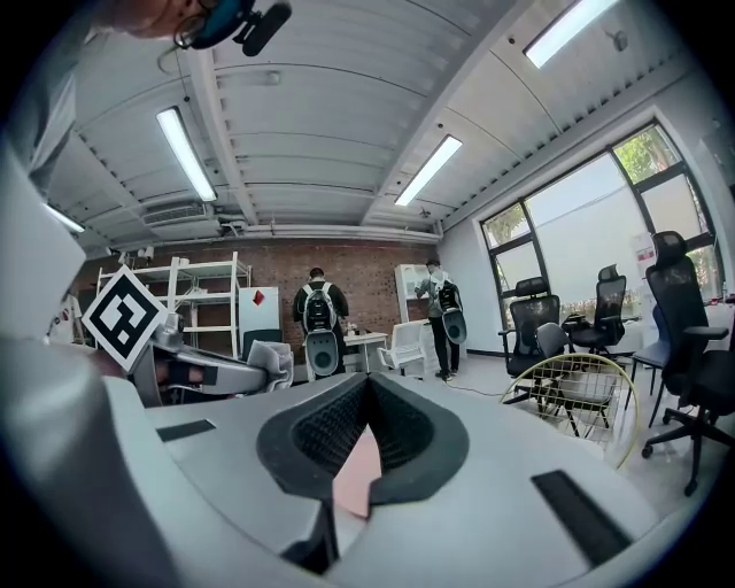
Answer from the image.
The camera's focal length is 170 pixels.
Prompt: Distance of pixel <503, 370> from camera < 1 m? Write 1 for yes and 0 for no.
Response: 0

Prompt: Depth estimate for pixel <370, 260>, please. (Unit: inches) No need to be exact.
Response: 129 in

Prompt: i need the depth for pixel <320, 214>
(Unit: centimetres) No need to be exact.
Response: 291 cm

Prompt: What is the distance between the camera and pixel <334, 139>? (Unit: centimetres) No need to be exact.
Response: 154 cm

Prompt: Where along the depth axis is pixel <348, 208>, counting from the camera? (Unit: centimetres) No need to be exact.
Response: 286 cm

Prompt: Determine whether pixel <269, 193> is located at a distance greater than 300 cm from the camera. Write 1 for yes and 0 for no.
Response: 0

